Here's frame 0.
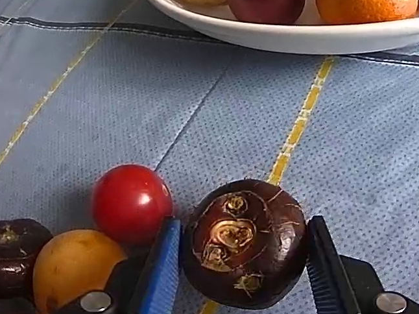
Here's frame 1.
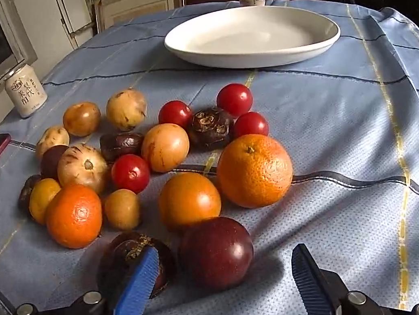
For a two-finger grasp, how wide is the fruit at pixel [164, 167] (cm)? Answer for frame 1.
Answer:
about 4 centimetres
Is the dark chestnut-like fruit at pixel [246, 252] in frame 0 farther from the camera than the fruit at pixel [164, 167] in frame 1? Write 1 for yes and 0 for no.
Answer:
0
